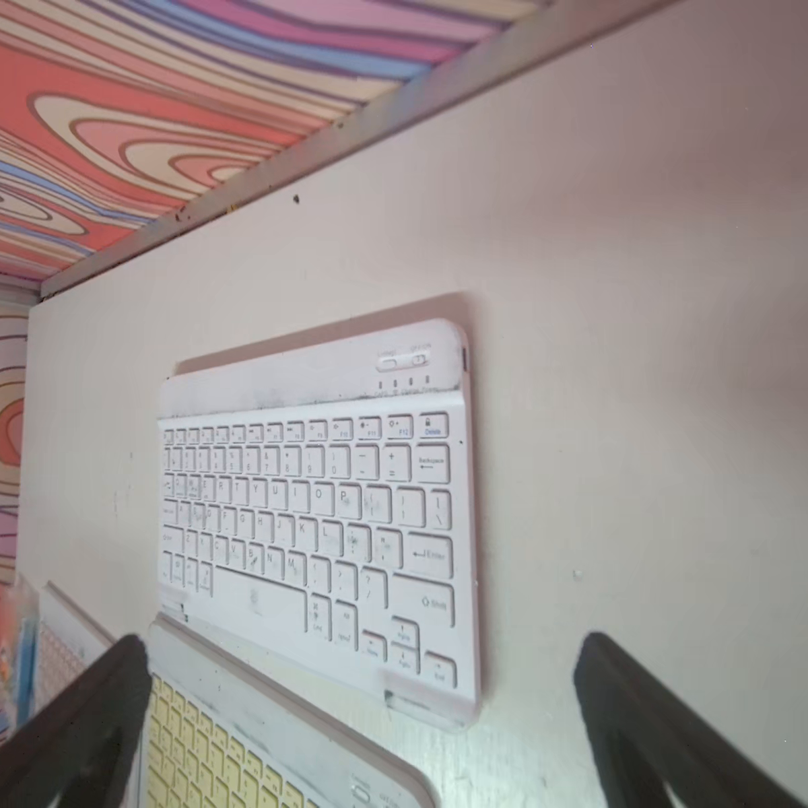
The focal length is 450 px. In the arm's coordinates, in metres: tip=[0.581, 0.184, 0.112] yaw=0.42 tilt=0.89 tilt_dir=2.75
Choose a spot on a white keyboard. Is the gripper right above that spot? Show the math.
White keyboard: pixel (321, 536)
Going straight down, the gripper lands at: (530, 579)
Gap right in the picture ≈ -0.097 m
Gap up in the picture ≈ 0.007 m
Picture right, in the arm's axes = (cos(yaw), sin(yaw)) = (cos(0.42), sin(0.42)) = (0.913, 0.408)
Picture up, in the arm's axes = (-sin(yaw), cos(yaw)) = (-0.408, 0.913)
Move = gap right × picture right + gap up × picture up = -0.097 × (0.913, 0.408) + 0.007 × (-0.408, 0.913) = (-0.091, -0.033) m
Goal = tip + move = (0.581, 0.184) + (-0.091, -0.033) = (0.490, 0.151) m
Length of the move = √((-0.091)² + (-0.033)²) = 0.097 m
Lined up (within 0.02 m)? 0.097 ≥ 0.02, so no
